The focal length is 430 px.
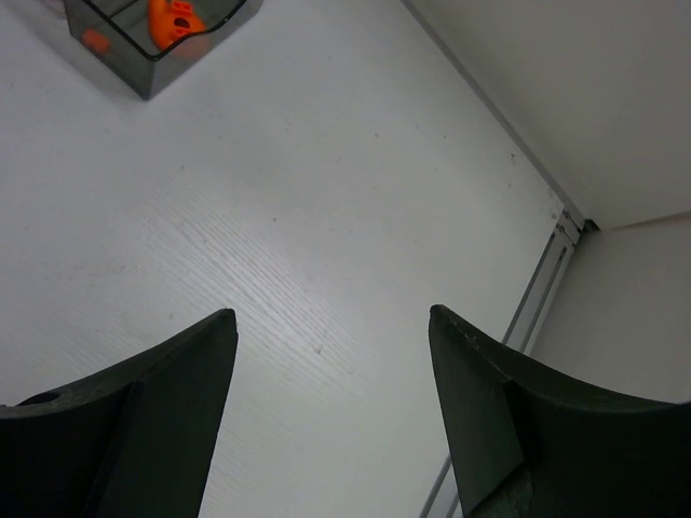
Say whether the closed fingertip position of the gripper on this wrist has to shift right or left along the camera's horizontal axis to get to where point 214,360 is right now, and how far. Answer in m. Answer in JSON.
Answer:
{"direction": "left", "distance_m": 0.033}

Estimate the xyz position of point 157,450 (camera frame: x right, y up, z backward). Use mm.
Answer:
(-39, -39, -87)

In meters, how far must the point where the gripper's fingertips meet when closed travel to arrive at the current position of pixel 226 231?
0.234

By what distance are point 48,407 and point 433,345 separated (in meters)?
0.108

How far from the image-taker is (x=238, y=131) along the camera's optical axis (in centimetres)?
37.9

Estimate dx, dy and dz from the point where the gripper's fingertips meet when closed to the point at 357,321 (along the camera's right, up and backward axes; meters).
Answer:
(0.015, -0.036, -0.254)

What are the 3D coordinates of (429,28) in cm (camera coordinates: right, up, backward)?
(10.1, 29.1, -52.6)

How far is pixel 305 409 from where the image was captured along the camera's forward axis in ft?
1.190

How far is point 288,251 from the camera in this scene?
15.03 inches

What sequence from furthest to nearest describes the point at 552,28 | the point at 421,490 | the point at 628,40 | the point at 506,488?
the point at 552,28 → the point at 628,40 → the point at 421,490 → the point at 506,488

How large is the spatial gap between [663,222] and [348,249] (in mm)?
443

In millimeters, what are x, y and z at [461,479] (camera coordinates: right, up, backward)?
(29, -56, -109)

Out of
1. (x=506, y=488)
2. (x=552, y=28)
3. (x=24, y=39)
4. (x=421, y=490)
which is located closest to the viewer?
(x=506, y=488)

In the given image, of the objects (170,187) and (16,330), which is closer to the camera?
(16,330)

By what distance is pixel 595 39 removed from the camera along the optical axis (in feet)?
1.484

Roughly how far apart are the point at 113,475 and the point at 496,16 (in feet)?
1.868

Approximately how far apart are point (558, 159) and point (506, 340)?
0.885 feet

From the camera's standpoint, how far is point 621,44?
17.42 inches

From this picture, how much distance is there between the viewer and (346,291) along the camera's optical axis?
1.320 ft

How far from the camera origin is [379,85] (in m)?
0.468

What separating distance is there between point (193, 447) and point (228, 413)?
24.3cm

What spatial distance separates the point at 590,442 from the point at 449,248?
17.13 inches

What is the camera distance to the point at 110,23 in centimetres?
28.2

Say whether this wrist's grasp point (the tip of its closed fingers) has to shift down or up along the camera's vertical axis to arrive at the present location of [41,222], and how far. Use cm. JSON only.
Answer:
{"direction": "up", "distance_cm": 4.7}

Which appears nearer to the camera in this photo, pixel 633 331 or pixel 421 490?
pixel 421 490

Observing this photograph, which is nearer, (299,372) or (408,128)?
(299,372)

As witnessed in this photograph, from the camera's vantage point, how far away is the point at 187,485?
0.102 meters
